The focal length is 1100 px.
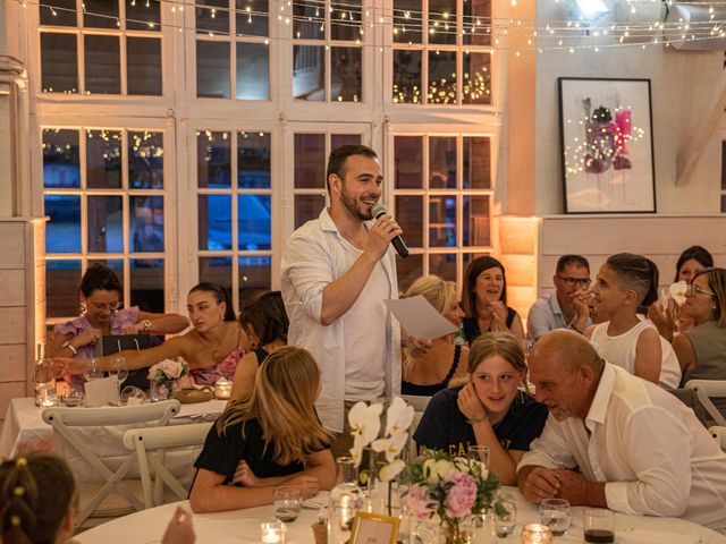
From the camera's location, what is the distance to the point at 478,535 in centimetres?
267

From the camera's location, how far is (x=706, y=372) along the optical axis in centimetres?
512

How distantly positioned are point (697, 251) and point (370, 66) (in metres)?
2.45

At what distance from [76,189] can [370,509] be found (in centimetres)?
476

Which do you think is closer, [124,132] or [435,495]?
[435,495]

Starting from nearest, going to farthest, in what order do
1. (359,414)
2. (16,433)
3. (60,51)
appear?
(359,414) < (16,433) < (60,51)

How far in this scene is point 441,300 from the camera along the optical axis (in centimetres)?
514

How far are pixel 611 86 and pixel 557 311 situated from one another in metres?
1.74

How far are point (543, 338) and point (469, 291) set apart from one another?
9.11 feet

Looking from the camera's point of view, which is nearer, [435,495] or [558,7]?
[435,495]

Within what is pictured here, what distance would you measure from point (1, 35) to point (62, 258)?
1429 mm

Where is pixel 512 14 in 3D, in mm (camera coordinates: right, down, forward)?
(1014, -1754, 7445)

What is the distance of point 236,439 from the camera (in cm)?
323

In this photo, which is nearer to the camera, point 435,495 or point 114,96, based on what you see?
point 435,495

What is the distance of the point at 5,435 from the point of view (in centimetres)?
517

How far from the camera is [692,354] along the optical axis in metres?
5.14

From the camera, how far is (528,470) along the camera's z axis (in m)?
3.34

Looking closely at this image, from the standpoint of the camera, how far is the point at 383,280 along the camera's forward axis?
3.95 meters

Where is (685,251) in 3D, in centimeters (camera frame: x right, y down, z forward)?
(207, -13, 704)

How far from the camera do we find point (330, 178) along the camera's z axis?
3.95 metres

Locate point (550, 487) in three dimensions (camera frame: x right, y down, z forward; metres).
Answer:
(0.54, 0.62, 3.16)

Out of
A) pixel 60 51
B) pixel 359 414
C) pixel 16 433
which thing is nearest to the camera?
pixel 359 414

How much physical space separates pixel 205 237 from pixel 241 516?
166 inches
